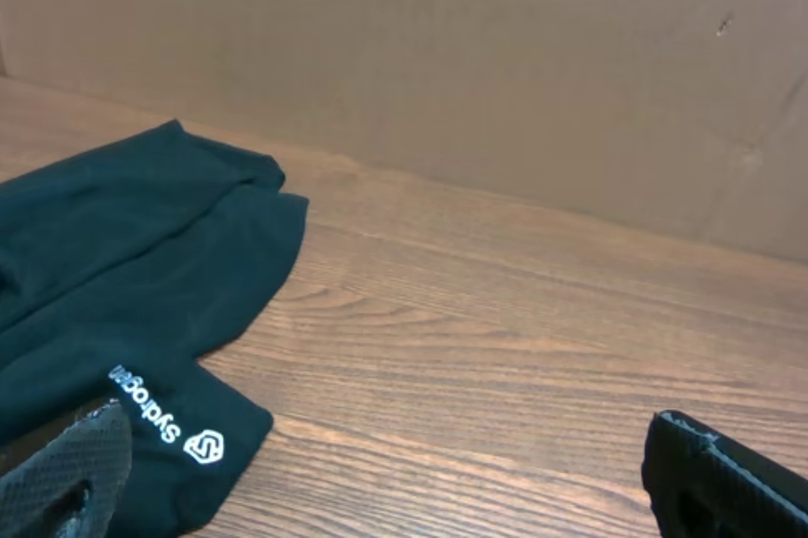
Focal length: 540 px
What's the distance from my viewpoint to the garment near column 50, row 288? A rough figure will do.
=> The camera is 32 centimetres from the garment near column 50, row 288.
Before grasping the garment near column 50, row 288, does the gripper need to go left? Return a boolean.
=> True
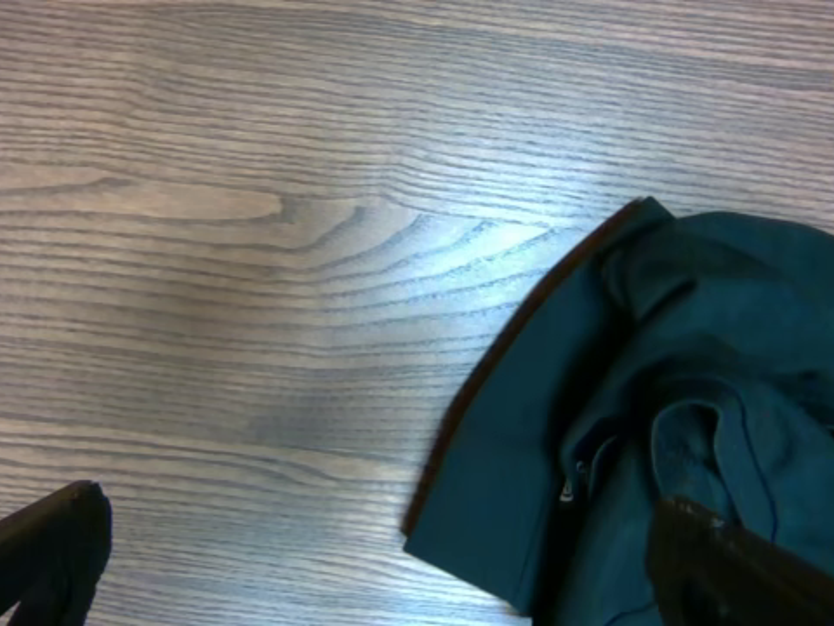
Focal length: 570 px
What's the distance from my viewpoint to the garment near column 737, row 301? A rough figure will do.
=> The camera is 26 centimetres from the garment near column 737, row 301.
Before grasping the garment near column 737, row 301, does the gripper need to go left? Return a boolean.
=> False
